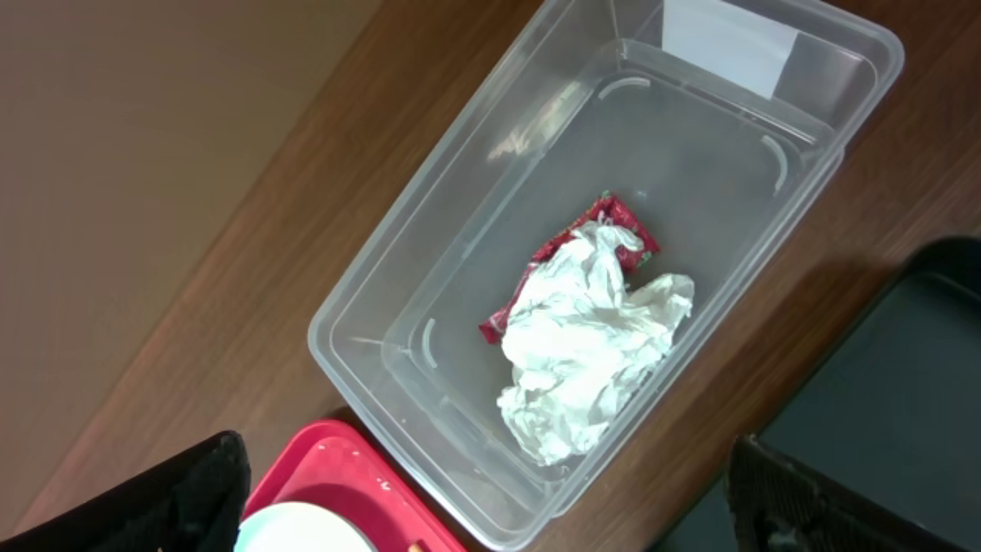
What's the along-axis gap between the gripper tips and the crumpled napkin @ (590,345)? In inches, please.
7.6in
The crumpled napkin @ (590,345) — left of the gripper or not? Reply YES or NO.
NO
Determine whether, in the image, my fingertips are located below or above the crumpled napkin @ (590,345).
below
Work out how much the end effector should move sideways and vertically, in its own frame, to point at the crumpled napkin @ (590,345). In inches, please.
right 2.5in / down 3.9in
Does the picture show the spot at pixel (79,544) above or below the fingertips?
below
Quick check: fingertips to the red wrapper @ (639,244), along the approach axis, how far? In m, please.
0.244m
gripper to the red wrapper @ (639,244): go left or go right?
right
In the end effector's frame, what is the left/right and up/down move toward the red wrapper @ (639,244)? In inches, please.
right 4.0in / down 2.0in
